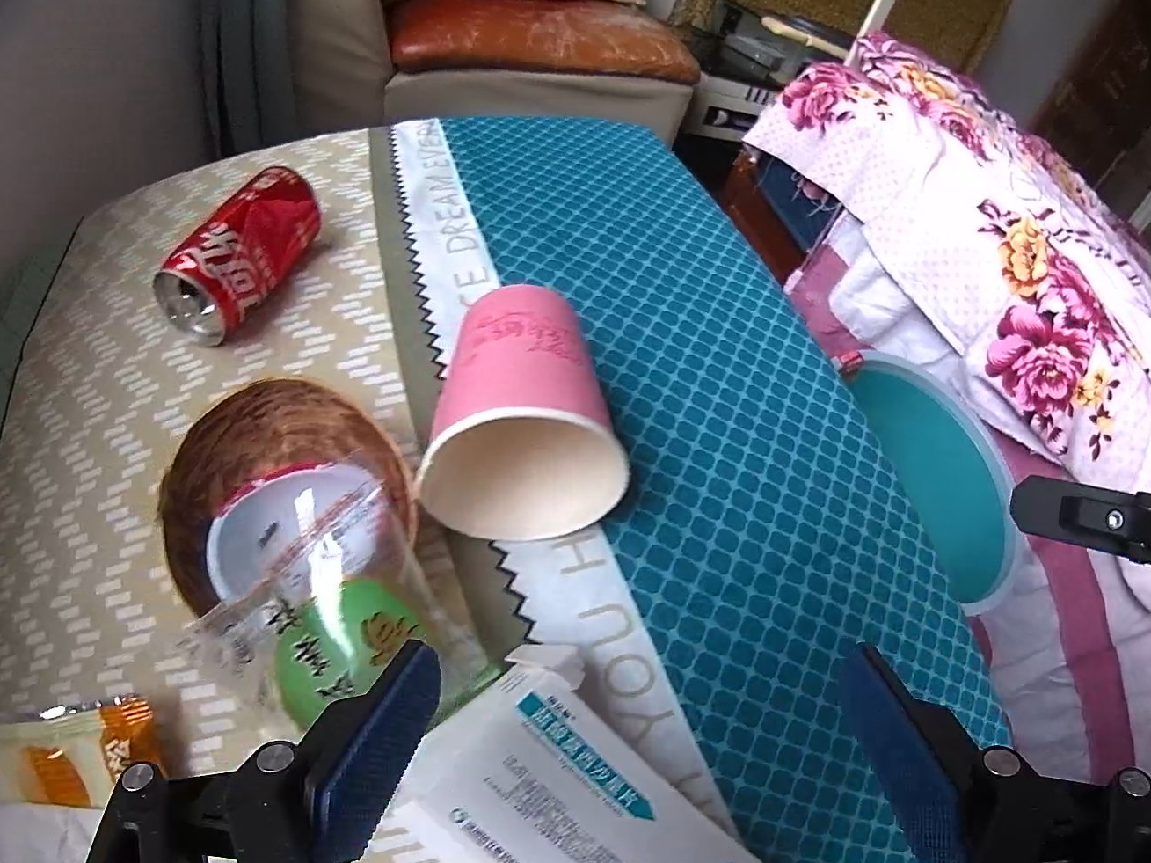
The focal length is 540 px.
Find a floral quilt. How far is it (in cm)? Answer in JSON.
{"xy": [1045, 284], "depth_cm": 38.6}
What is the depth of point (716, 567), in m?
0.227
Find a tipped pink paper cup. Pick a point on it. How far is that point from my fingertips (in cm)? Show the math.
Where the fingertips would meet: pixel (635, 647), depth ~ 13.1 cm
Tipped pink paper cup: pixel (520, 425), depth ~ 16.6 cm
Forward = object depth - fingertip depth = 16.6 - 13.1 = 3.5 cm
Right of the fingertips ~ -3.6 cm
Down from the fingertips ~ -6.0 cm
Total distance = sqrt(forward**2 + right**2 + down**2) = sqrt(3.5**2 + (-3.6)**2 + (-6.0)**2) = 7.8 cm
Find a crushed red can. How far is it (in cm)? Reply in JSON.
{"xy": [241, 253], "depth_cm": 18.7}
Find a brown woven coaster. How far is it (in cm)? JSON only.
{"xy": [238, 443], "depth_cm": 16.9}
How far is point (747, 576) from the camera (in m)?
0.230
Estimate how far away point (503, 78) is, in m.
0.753
